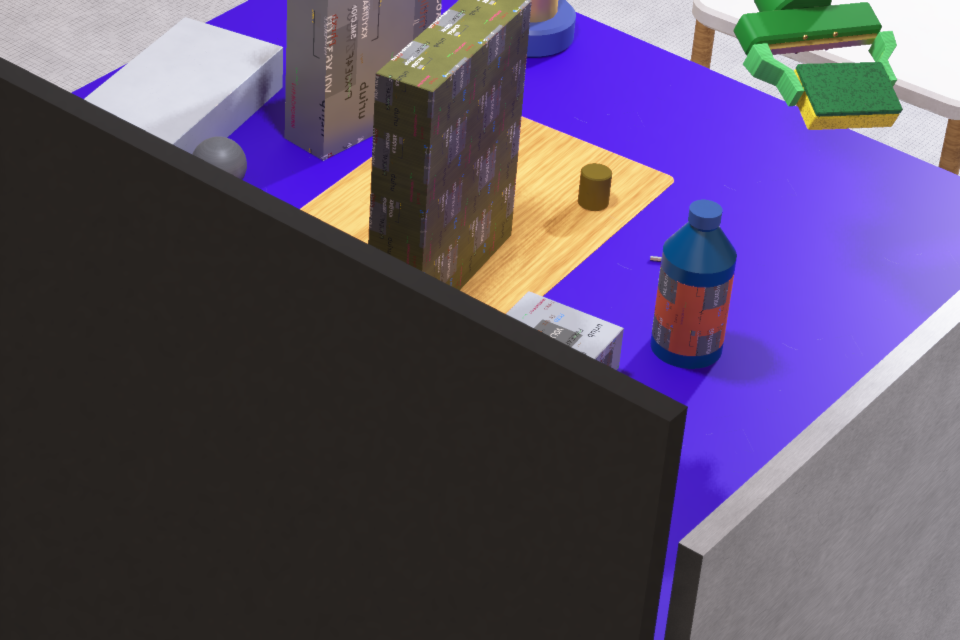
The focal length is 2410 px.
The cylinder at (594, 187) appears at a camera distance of 2.44m.
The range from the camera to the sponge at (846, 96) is 2.23m.
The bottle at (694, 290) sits 2.20m from the camera.
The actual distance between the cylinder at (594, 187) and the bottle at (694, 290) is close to 0.27m.
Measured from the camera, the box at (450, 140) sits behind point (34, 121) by 0.44m.
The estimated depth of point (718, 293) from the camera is 2.21m.
